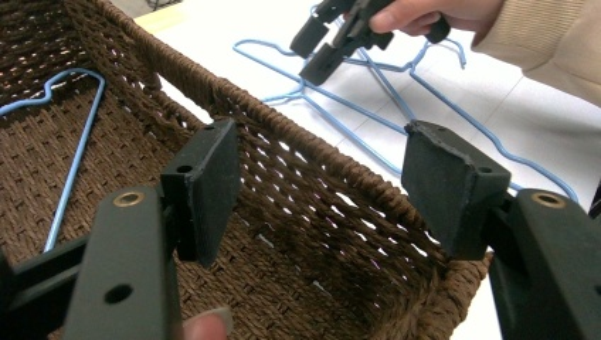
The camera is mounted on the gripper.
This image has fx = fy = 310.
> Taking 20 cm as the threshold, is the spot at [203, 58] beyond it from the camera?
Yes.
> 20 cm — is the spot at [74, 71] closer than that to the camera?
No.
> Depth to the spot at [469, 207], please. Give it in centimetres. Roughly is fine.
8 cm.
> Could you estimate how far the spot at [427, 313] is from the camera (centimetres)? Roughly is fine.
9 cm.
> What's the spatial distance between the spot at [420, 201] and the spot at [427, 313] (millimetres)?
34 mm.
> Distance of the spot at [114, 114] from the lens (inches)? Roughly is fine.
12 in.
